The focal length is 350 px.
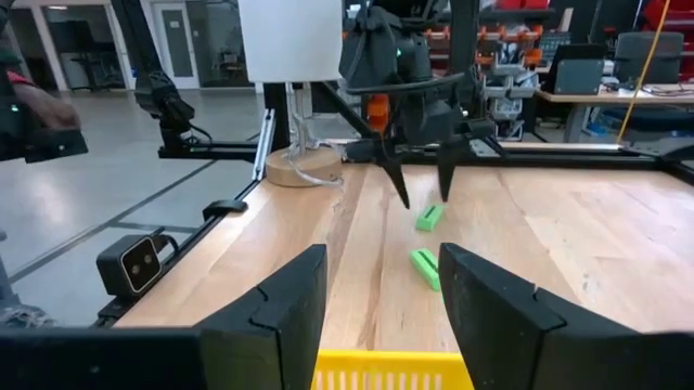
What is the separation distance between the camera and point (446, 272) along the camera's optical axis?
100 millimetres

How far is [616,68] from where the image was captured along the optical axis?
260.9cm

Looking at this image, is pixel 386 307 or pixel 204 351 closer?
pixel 204 351

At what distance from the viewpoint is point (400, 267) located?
382 millimetres

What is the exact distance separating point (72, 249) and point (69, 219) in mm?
501

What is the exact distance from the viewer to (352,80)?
352 millimetres

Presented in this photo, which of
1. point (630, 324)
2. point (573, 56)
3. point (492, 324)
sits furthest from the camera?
point (573, 56)

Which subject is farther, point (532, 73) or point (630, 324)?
point (532, 73)

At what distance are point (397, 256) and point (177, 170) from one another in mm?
3330

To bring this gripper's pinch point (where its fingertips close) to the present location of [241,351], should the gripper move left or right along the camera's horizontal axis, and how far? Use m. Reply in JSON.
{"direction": "left", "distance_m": 0.024}

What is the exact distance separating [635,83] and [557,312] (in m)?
2.772

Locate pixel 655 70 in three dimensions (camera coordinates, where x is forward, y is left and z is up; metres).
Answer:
(2.435, -2.153, 0.886)

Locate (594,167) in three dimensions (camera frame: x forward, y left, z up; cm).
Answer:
(64.4, -45.7, 5.6)

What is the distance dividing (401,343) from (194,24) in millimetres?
5706

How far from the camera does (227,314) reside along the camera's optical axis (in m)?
0.062

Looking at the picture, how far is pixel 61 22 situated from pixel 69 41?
25.2 cm

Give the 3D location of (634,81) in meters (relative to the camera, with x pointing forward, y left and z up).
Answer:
(2.164, -1.786, 0.721)

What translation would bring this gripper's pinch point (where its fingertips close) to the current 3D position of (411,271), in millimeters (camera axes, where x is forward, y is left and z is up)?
(264, -57, -60)

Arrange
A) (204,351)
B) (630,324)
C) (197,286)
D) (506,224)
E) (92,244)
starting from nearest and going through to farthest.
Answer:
(204,351) < (630,324) < (197,286) < (506,224) < (92,244)

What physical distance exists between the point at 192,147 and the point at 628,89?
2.395 m

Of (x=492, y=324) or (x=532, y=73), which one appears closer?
(x=492, y=324)

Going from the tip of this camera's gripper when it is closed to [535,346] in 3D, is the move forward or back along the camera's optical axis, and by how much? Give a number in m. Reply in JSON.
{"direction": "back", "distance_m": 0.049}

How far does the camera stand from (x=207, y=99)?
5.201 m

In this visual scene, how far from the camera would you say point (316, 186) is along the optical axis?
595mm

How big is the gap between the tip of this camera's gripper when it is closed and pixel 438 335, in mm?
217

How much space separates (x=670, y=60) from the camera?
2.478 meters

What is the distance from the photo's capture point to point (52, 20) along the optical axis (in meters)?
4.760
